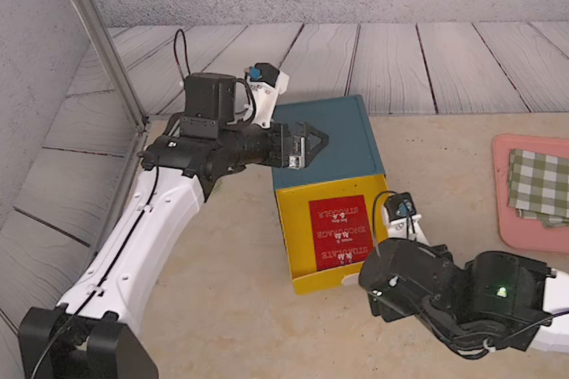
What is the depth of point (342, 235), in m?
0.847
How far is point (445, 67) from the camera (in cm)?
117.0
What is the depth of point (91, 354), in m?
0.417
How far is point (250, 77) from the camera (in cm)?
71.6
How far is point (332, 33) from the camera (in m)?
1.104
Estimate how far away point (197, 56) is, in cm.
114.4
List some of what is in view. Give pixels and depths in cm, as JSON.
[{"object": "green checkered cloth", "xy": [550, 190], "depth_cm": 107.5}]
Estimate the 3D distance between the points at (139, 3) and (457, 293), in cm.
88.5
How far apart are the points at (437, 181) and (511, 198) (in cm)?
15.9
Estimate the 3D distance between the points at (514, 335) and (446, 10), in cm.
76.7
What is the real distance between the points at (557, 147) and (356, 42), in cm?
52.6
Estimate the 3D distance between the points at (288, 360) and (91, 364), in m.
0.490
